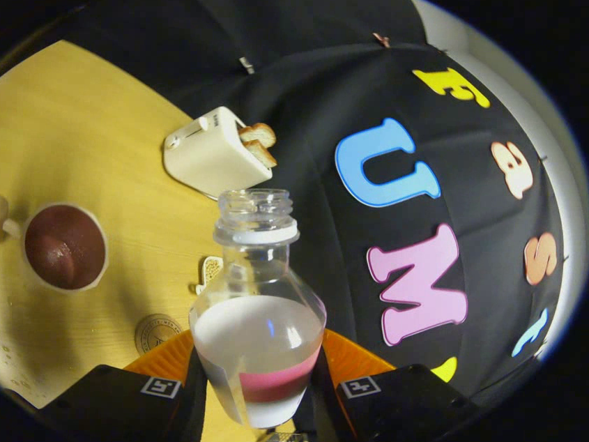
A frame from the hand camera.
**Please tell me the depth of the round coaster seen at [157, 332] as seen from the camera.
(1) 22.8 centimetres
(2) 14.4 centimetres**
(1) 22.8 centimetres

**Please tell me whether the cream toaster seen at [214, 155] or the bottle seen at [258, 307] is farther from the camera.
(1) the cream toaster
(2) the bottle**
(1) the cream toaster

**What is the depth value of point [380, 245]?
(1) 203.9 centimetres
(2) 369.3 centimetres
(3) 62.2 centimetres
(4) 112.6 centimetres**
(3) 62.2 centimetres

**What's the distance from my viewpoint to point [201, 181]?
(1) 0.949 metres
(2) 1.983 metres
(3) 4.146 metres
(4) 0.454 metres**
(4) 0.454 metres

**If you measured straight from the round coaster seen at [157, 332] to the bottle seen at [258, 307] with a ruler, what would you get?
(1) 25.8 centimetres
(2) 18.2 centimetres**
(1) 25.8 centimetres

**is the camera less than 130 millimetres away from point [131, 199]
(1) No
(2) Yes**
(1) No

